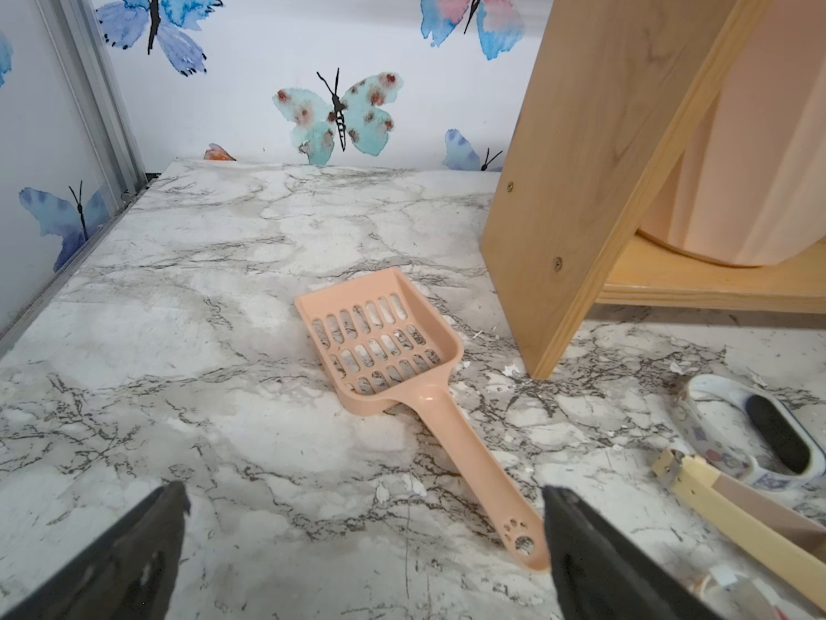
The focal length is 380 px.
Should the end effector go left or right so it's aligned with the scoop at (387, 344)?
Right.
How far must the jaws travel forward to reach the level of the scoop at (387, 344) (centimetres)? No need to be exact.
15 centimetres.
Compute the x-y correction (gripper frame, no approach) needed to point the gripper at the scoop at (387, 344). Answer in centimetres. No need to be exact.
2 centimetres to the right, 6 centimetres down.
